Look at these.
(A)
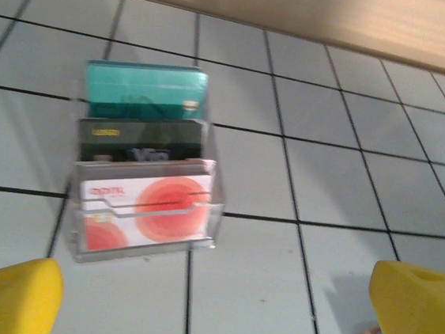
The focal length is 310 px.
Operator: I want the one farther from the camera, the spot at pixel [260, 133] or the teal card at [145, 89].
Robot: The spot at pixel [260, 133].
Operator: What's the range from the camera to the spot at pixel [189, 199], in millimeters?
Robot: 224 millimetres.
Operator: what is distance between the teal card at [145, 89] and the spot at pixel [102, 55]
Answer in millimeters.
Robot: 133 millimetres.
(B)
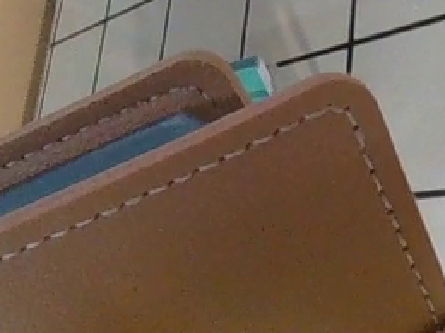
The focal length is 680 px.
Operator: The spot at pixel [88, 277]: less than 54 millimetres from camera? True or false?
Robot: False.
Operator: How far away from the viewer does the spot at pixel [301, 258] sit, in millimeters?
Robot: 77 millimetres.
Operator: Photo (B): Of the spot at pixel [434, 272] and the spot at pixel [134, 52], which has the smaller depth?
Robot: The spot at pixel [434, 272].
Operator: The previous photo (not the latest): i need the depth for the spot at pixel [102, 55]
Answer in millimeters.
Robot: 330 millimetres.
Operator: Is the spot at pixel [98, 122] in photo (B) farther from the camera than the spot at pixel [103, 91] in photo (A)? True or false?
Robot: False.
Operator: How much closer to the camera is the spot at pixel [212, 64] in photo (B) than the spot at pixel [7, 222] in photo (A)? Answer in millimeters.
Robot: 135 millimetres.
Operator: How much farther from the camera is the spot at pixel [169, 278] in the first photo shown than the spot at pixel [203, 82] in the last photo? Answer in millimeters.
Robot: 147 millimetres.
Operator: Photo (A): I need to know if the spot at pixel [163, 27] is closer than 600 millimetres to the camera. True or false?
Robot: True.
